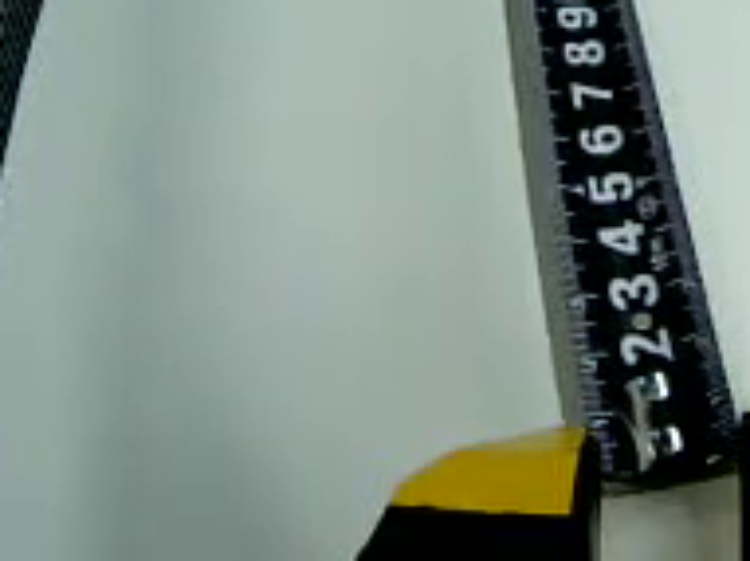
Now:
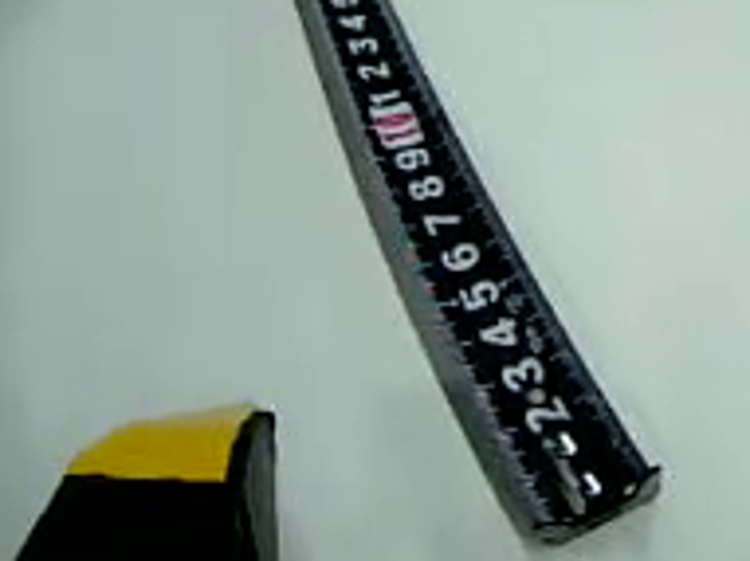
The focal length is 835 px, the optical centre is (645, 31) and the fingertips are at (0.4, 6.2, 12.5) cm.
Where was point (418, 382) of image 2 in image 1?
[516, 267]
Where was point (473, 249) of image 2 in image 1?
[617, 133]
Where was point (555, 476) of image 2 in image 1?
[631, 421]
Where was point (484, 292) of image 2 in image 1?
[617, 185]
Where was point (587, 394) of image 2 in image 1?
[698, 333]
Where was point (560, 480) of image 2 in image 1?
[636, 427]
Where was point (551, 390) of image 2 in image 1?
[660, 318]
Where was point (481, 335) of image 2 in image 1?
[599, 234]
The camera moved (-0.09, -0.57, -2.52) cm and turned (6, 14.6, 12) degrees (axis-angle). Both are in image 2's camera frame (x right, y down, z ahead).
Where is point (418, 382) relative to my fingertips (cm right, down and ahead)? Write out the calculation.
In image 1: (516, 267)
Lens distortion: too large to triangulate
Estimated depth ≈ 16.2 cm
Right of the camera ≈ -4.8 cm
Down from the camera ≈ 7.5 cm
Offset = (right, down, depth) - fingertips = (-4.8, 7.5, 16.2) - (0.4, 6.2, 12.5) = (-5.2, 1.3, 3.7) cm
Between the fingers? no
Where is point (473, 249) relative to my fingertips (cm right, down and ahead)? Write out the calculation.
In image 1: (617, 133)
Lens distortion: too large to triangulate
Estimated depth ≈ 16.9 cm
Right of the camera ≈ -3.6 cm
Down from the camera ≈ 4.6 cm
Offset = (right, down, depth) - fingertips = (-3.6, 4.6, 16.9) - (0.4, 6.2, 12.5) = (-4.0, -1.6, 4.4) cm
Between the fingers? no
